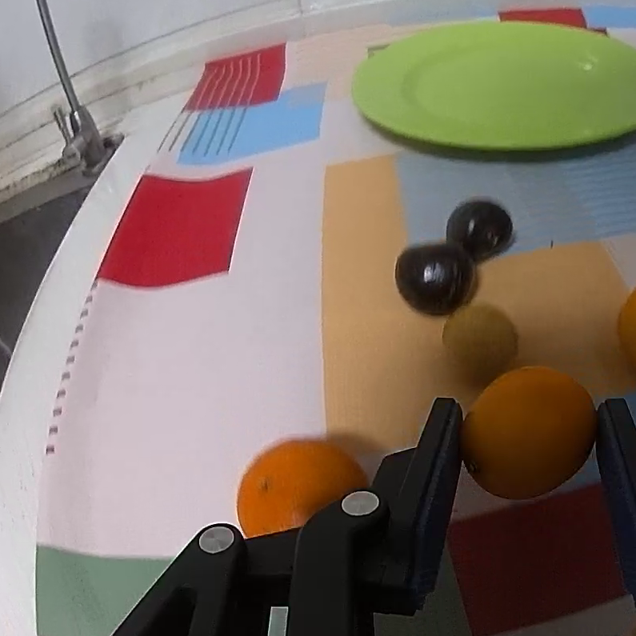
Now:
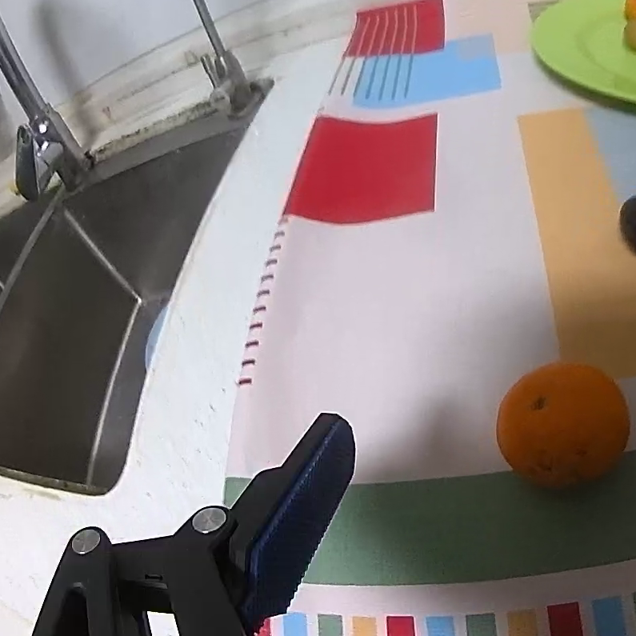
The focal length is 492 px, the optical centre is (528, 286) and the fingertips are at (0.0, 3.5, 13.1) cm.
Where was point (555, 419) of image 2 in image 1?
[278, 504]
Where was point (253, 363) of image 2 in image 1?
[56, 432]
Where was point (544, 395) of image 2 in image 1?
[271, 477]
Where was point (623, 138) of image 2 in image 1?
[432, 183]
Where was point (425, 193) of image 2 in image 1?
[224, 253]
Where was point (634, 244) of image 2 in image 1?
[410, 299]
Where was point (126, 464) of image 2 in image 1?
out of view
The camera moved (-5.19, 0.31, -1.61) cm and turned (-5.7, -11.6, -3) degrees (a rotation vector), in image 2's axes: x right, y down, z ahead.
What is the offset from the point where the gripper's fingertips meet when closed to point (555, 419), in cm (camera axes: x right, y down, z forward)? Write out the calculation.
Match in image 1: (278, 504)
Lens distortion: too large to triangulate
Depth by eye: about 13.8 cm
Right of the camera = (x - centre x) * depth / focal length = (555 - 528) * 13.8 / 492 = 0.8 cm
Down from the camera = (y - centre y) * depth / focal length = (419 - 286) * 13.8 / 492 = 3.7 cm
From the fingertips = (right, down, depth) - fingertips = (0.8, 3.7, 13.8) - (0.0, 3.5, 13.1) = (0.8, 0.2, 0.7) cm
If I closed now, would that point be between the fingertips? maybe
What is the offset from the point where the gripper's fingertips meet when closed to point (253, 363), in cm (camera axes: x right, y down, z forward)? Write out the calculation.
Match in image 1: (56, 432)
Lens distortion: too large to triangulate
Depth by eye: about 18.3 cm
Right of the camera: about -11.6 cm
Down from the camera: about 3.2 cm
From the fingertips = (right, down, depth) - fingertips = (-11.6, 3.2, 18.3) - (0.0, 3.5, 13.1) = (-11.6, -0.3, 5.2) cm
If I closed now, would that point be between the fingertips? no
